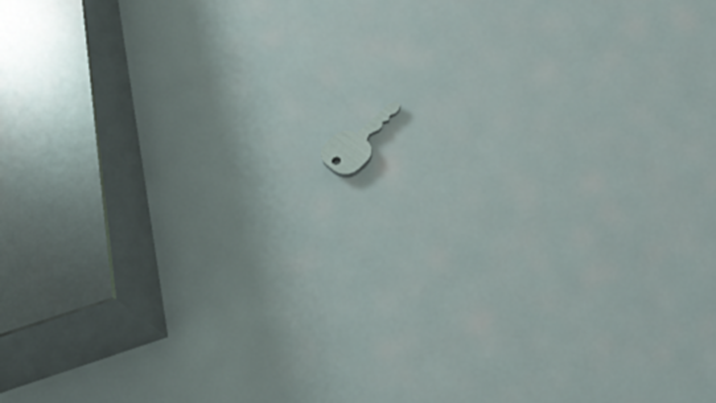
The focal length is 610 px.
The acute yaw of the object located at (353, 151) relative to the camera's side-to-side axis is 46 deg.
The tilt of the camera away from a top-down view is 28 deg.
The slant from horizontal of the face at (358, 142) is 3 deg.
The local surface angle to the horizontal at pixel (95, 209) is 1 deg.
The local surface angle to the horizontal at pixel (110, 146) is 90 deg.
